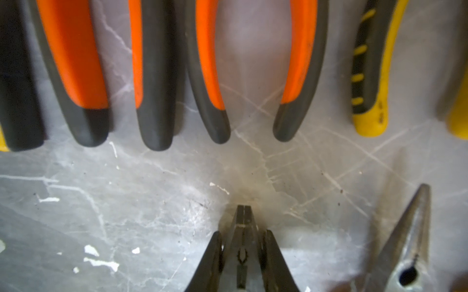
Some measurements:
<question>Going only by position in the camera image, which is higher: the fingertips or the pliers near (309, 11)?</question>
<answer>The pliers near (309, 11).</answer>
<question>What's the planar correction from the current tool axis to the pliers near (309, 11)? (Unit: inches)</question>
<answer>Right: 1.0in, then up: 4.0in.</answer>
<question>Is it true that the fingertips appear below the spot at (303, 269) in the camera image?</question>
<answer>No.</answer>
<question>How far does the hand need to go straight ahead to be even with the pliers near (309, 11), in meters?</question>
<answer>0.009m.</answer>
